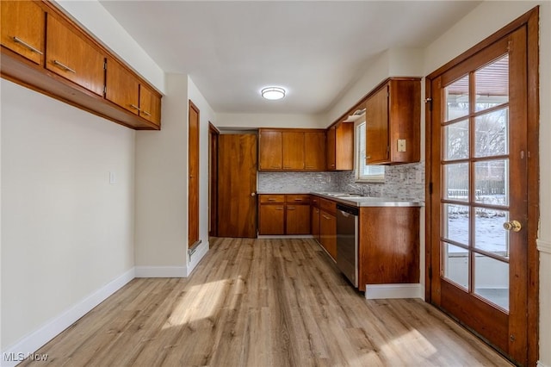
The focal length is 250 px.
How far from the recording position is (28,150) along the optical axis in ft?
5.28

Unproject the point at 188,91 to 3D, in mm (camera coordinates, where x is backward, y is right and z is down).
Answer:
(-3105, -1074, -1138)

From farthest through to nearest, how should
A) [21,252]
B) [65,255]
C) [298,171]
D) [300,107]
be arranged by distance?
1. [298,171]
2. [300,107]
3. [65,255]
4. [21,252]

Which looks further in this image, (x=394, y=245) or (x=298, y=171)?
(x=298, y=171)

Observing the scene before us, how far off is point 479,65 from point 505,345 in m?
1.92

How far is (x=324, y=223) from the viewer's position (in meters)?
3.86

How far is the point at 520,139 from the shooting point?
1527mm

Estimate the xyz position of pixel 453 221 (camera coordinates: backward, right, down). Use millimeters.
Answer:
(-2117, 1505, 324)

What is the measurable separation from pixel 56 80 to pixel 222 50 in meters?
1.43

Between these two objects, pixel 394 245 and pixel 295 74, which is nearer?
pixel 394 245

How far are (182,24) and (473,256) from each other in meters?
2.94

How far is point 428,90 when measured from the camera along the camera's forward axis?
239 cm

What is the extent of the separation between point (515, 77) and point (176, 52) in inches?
109

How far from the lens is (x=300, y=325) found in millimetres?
1974

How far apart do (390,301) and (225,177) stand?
11.8ft

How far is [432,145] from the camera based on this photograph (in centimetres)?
233

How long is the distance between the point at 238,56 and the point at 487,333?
313 cm

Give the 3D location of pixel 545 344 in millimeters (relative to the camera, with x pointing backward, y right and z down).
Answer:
(-1386, 1495, 890)

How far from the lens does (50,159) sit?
5.82ft

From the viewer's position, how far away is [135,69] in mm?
2342

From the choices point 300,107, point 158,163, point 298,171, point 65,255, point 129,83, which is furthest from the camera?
point 298,171

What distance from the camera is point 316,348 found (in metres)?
1.70

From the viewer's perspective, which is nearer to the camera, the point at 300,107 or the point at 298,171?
the point at 300,107
